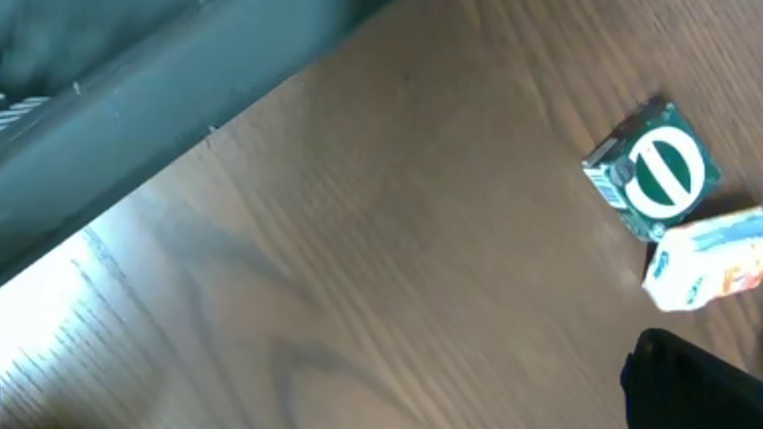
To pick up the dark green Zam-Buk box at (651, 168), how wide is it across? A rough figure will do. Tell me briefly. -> I'd put it at 7 centimeters.
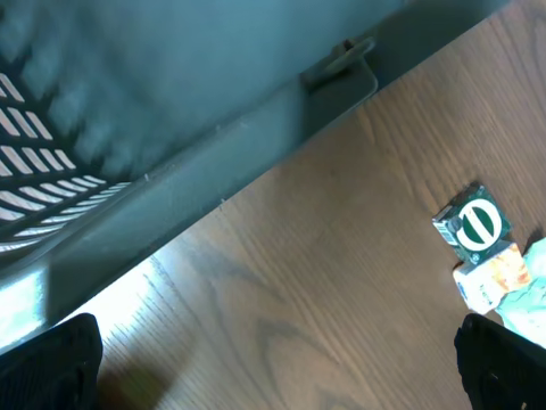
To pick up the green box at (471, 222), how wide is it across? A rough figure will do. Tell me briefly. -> I'd put it at 7 centimeters.
